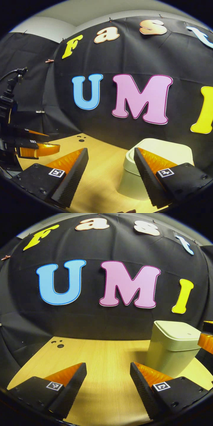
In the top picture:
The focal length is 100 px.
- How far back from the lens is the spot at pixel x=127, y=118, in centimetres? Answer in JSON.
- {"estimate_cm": 57.0}
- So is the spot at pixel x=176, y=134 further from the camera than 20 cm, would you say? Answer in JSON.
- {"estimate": true}
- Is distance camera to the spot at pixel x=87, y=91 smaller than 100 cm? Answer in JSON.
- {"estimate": true}
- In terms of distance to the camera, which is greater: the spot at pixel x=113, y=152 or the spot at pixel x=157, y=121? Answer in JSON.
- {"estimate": "spot at pixel x=113, y=152"}
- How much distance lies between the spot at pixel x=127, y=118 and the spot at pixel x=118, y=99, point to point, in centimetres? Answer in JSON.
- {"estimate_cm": 14.5}
